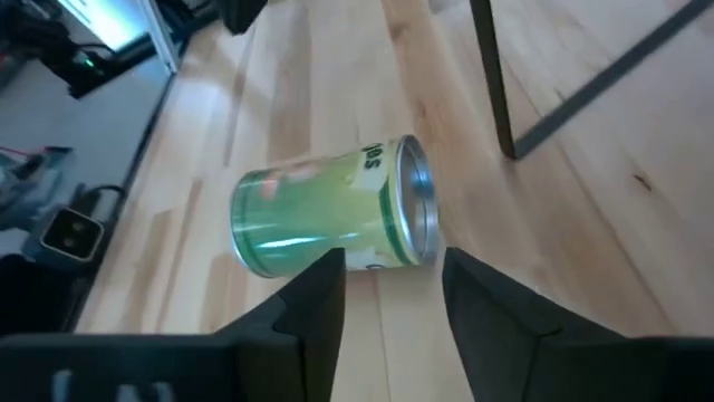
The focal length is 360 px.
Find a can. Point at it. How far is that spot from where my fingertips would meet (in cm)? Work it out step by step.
Where the fingertips would meet: at (397, 265), depth ≈ 10.9 cm
Can: at (336, 218), depth ≈ 17.4 cm
Forward = object depth − fingertip depth = 17.4 − 10.9 = 6.5 cm
Right of the fingertips ≈ -2.3 cm
Down from the fingertips ≈ -1.2 cm
Total distance = √(forward² + right² + down²) = √(6.5² + (-2.3)² + (-1.2)²) = 7.0 cm
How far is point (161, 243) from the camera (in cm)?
32.6
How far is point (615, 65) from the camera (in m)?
0.222
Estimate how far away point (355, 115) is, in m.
0.306
